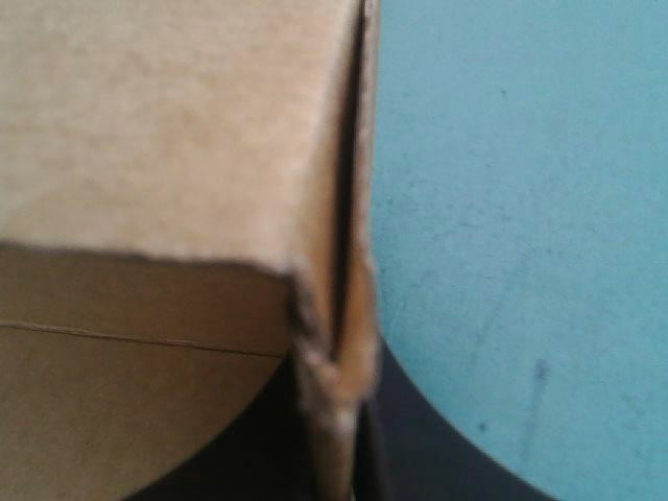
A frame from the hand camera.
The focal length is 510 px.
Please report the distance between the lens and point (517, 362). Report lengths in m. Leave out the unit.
0.249

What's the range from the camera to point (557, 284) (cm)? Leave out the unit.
25.5

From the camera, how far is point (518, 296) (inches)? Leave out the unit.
10.0

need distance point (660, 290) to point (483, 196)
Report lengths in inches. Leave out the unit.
3.7

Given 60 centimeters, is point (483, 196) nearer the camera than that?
yes

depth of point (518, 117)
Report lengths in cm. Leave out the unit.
27.4

